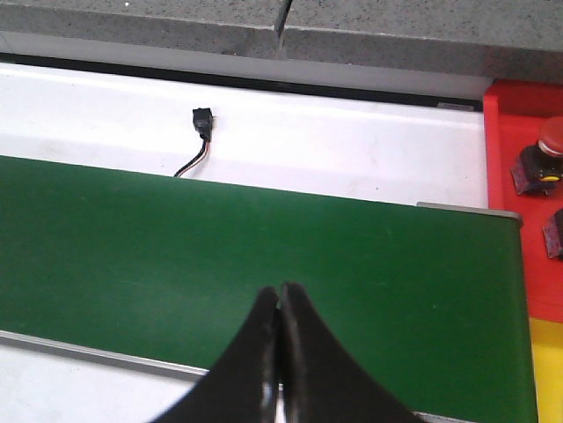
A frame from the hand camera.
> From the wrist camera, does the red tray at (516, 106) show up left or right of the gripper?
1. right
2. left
1. right
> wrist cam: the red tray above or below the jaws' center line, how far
up 0.4 cm
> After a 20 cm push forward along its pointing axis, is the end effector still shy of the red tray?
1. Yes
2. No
1. Yes
